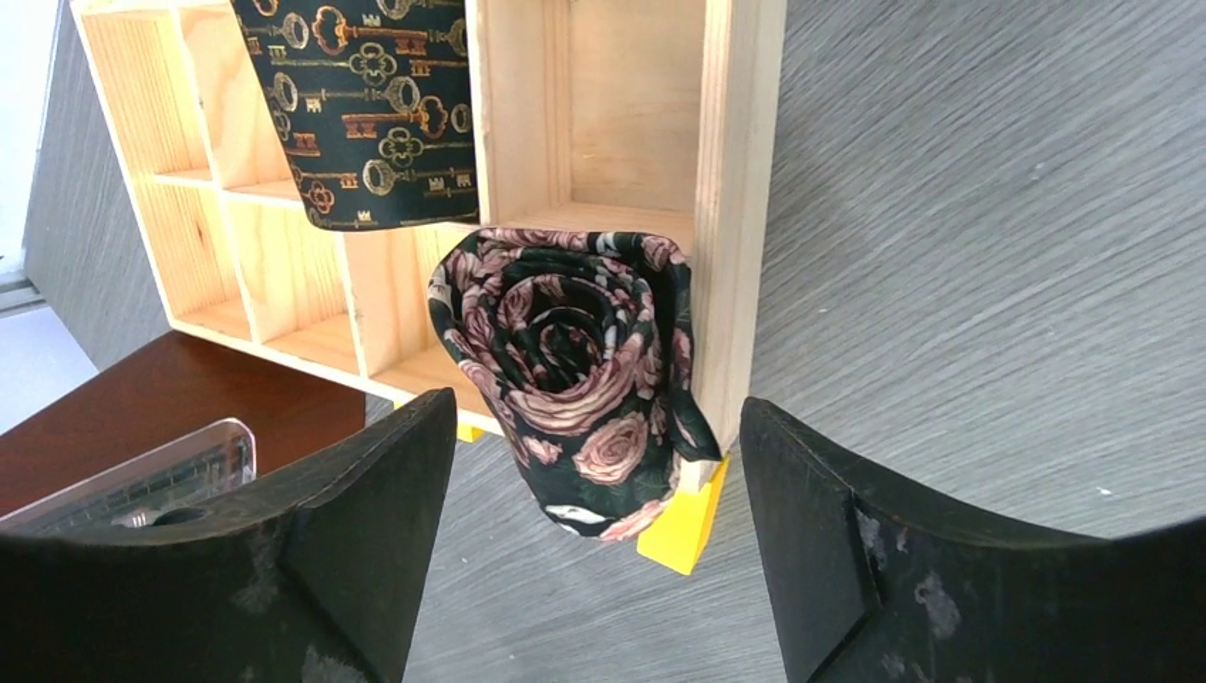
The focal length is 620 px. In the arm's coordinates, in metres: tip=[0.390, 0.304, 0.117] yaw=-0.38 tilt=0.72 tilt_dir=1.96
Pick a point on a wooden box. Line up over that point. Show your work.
Wooden box: pixel (626, 86)
Going straight down, the gripper lands at: (593, 412)
Gap right in the picture ~ -0.045 m, ignoring height (the point only appears right of the landing spot because of the viewpoint)
Gap up in the picture ~ 0.075 m
Picture right, in the arm's axes = (cos(yaw), sin(yaw)) = (cos(-0.38), sin(-0.38)) = (0.929, -0.371)
Picture up, in the arm's axes = (-sin(yaw), cos(yaw)) = (0.371, 0.929)
Move = gap right * picture right + gap up * picture up = -0.045 * (0.929, -0.371) + 0.075 * (0.371, 0.929) = (-0.014, 0.086) m
Target = tip + move = (0.390, 0.304) + (-0.014, 0.086) = (0.376, 0.390) m
Distance to move = sqrt((-0.014)**2 + 0.086**2) = 0.087 m
Lined up before the move (within 0.02 m)? 0.087 >= 0.02, so no
